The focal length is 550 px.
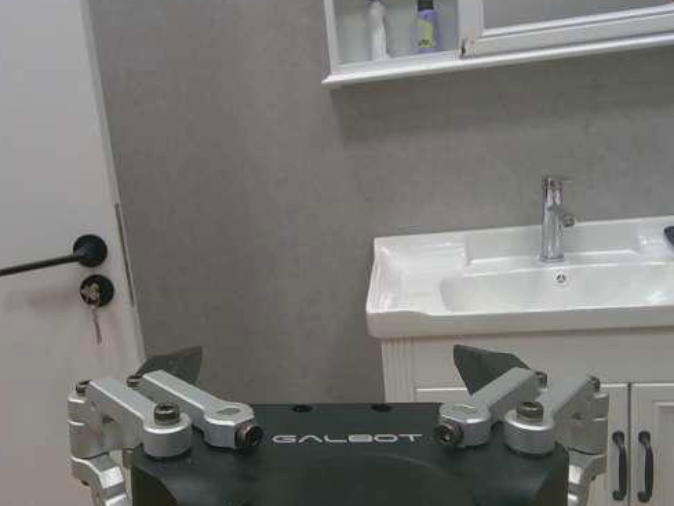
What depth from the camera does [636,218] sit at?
4.107 feet

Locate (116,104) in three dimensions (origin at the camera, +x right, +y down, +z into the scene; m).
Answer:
(-0.549, -0.371, 1.296)

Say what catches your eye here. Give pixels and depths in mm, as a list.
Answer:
- white bottle [376,28]: 1171 mm
- purple bottle [426,25]: 1143 mm

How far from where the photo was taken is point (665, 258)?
1.189 meters

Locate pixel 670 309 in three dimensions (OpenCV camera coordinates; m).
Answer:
(0.492, 0.083, 0.831)

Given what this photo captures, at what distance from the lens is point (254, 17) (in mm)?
1234

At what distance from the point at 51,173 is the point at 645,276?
114.3cm

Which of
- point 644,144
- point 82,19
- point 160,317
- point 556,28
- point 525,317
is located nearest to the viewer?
point 82,19

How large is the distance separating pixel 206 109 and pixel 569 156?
855 millimetres

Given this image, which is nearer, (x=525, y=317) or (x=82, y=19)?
(x=82, y=19)

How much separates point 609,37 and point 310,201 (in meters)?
0.717

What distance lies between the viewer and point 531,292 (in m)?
1.184

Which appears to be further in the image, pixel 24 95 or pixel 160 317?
pixel 160 317

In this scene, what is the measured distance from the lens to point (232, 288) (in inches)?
55.24

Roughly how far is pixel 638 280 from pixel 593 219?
0.586 feet

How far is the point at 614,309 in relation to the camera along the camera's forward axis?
2.773 ft

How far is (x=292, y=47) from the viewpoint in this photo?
1.240 metres

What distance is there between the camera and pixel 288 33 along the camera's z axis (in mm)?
1234
